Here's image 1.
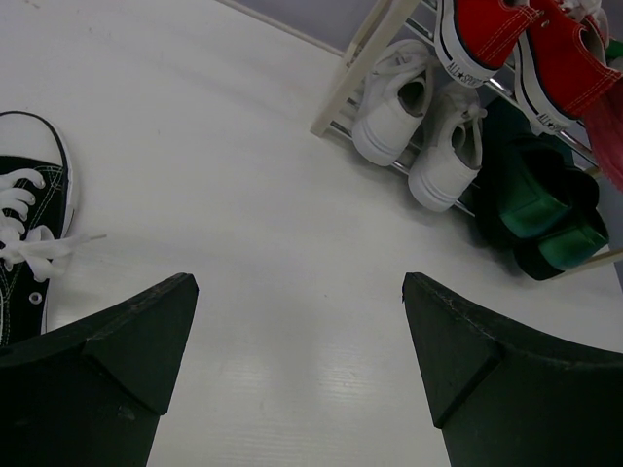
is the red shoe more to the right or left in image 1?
right
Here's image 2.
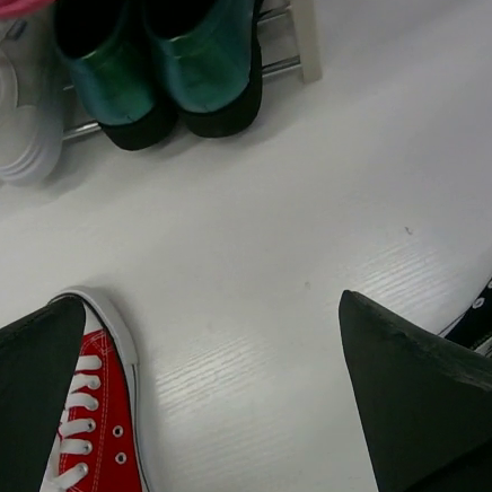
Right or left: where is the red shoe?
left
